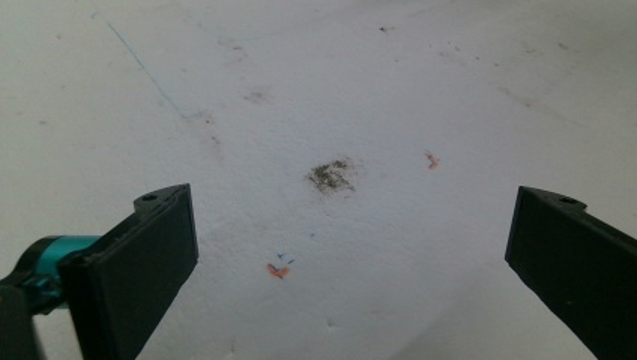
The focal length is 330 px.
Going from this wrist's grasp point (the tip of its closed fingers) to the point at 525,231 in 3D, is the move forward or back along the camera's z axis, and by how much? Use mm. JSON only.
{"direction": "back", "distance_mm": 24}

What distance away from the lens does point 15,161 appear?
0.504 feet

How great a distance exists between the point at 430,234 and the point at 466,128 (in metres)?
0.080

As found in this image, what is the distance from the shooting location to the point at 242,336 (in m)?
0.113

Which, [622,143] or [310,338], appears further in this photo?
[622,143]

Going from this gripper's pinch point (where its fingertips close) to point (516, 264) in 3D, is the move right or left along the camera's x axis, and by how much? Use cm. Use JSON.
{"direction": "right", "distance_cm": 4.6}

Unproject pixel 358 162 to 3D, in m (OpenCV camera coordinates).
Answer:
(0.021, -0.008, 0.168)

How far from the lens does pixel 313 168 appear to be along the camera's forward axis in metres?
0.163

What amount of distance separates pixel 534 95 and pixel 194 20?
24.9 cm

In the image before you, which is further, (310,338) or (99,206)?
(99,206)

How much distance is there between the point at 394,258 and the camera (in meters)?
0.136

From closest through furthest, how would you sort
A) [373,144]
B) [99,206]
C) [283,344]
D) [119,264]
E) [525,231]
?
[119,264]
[525,231]
[283,344]
[99,206]
[373,144]

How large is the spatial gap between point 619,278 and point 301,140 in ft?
0.449

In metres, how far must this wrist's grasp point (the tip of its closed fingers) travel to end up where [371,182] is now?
0.051

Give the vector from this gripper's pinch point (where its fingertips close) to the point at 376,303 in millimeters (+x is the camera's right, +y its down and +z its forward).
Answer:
(12, 41, 11)

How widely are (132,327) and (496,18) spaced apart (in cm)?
34.3

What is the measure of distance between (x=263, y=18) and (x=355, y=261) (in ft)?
0.687

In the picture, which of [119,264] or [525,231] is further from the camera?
[525,231]

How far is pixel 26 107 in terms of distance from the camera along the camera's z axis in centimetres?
17.7

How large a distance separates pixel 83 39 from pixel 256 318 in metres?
0.226

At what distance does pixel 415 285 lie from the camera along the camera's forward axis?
0.129m

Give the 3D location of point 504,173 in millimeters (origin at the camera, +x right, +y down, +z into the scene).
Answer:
(99, -3, 171)

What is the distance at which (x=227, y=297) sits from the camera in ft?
0.399

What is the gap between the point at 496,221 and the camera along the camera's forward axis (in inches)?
5.97

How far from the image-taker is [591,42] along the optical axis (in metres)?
0.270

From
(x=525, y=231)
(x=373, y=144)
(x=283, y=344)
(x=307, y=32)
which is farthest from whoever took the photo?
(x=307, y=32)

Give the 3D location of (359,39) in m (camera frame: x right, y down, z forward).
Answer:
(0.032, -0.105, 0.244)
